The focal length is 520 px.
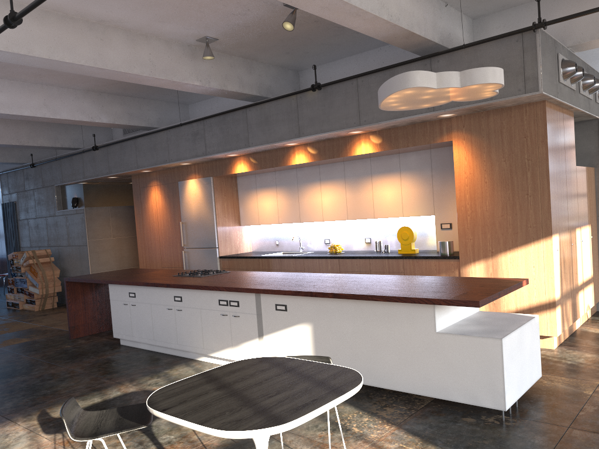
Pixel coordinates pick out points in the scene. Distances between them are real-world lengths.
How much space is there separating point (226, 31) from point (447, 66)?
8.81ft

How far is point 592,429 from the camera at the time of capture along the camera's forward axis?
3.73 metres

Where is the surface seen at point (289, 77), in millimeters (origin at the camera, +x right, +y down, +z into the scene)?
(-502, -2498, 8167)

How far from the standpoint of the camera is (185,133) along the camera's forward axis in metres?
8.62

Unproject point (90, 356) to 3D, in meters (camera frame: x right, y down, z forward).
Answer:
(-3.07, 1.60, 6.89)

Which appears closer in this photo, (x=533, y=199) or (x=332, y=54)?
(x=533, y=199)

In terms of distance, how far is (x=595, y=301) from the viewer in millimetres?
7121

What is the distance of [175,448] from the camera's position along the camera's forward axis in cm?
391

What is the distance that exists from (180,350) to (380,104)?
12.9 feet

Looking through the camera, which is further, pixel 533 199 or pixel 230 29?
pixel 230 29

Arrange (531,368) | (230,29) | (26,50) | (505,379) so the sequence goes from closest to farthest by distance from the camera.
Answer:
(505,379), (531,368), (26,50), (230,29)

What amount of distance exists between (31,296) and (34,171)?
3122 mm

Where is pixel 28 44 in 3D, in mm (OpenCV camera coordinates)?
(-2925, -1906, 5165)

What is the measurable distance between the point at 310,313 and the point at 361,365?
72 cm

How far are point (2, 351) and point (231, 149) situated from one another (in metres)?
4.46

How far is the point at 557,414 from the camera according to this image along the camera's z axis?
4.03 metres

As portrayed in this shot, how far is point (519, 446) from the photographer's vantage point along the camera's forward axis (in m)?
3.54

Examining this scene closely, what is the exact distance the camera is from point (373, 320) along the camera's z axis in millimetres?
4581

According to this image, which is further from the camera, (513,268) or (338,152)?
(338,152)

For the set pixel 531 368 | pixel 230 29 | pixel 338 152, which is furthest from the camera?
pixel 338 152

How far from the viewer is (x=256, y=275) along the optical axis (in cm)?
647

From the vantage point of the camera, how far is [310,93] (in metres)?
6.88

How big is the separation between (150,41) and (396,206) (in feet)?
12.7
